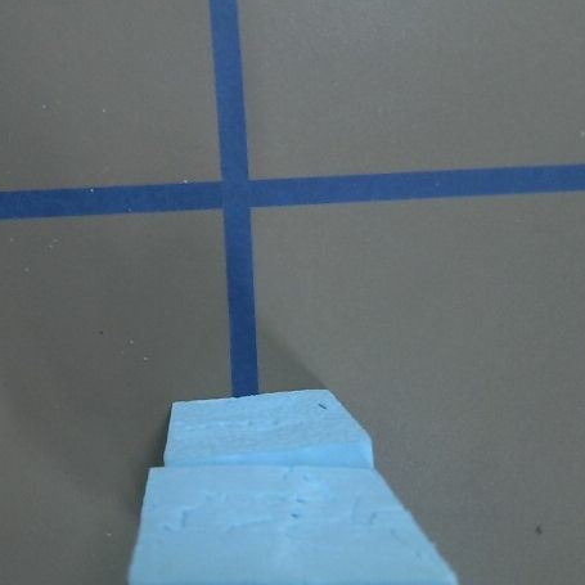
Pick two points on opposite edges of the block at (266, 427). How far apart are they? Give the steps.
True size ≈ 6.0 cm
Endpoints: (169, 427), (362, 428)
Size in the image = √((362 - 169)² + (428 - 427)²) = 193 px
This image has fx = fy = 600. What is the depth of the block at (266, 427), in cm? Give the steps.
Depth = focal length · true size / size in the image = 600 · 6.0 / 193 = 18.7 cm
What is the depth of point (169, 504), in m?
0.140
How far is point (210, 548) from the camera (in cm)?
12.1
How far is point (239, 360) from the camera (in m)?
0.220
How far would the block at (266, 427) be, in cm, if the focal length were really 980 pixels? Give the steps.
Depth = focal length · true size / size in the image = 980 · 6.0 / 193 = 30.5 cm
